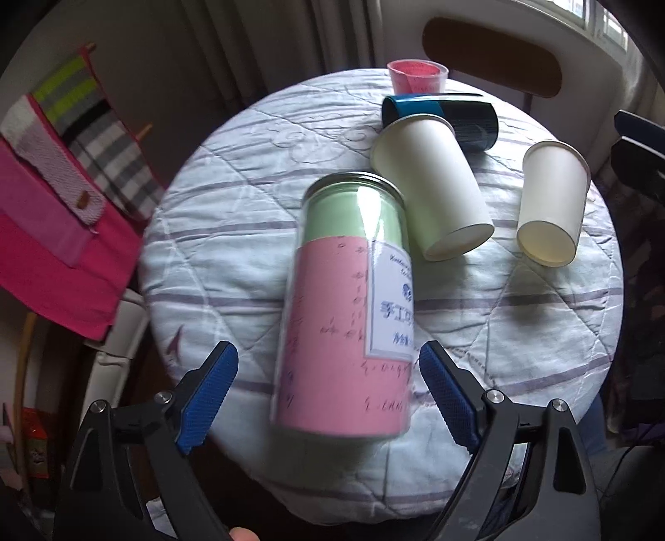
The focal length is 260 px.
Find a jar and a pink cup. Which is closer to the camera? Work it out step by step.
Jar: at (345, 357), depth ≈ 9.4 cm
Pink cup: at (412, 75), depth ≈ 19.4 cm
Compare the depths: 9.4 < 19.4
Closer to the camera: jar
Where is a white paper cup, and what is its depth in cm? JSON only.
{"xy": [416, 152], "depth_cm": 14.7}
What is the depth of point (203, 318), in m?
0.18
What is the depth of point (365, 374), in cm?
9.1
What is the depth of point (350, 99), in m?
0.29
